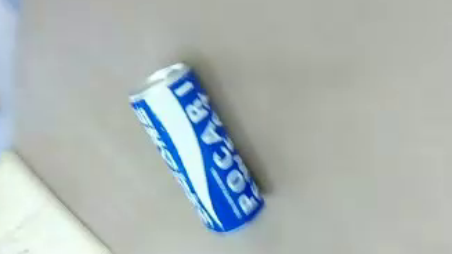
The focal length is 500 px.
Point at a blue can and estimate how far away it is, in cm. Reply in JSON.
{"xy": [198, 148], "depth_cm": 36.1}
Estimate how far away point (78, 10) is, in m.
0.425
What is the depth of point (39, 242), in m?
0.734
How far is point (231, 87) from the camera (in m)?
0.359
